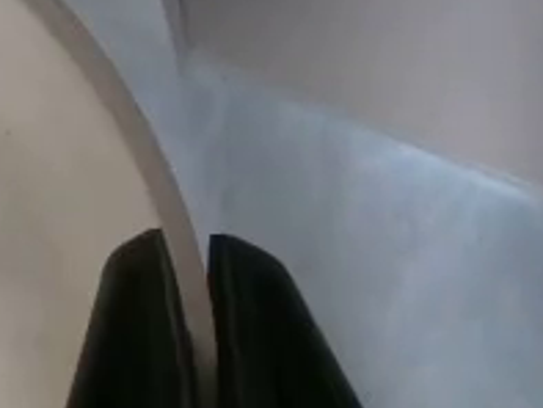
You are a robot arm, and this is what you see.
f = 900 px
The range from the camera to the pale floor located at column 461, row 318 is 67.2 cm.
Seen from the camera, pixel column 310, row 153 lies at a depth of 68.3 cm.
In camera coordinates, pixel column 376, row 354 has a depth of 66.8 cm.
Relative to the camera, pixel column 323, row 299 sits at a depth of 67.4 cm.
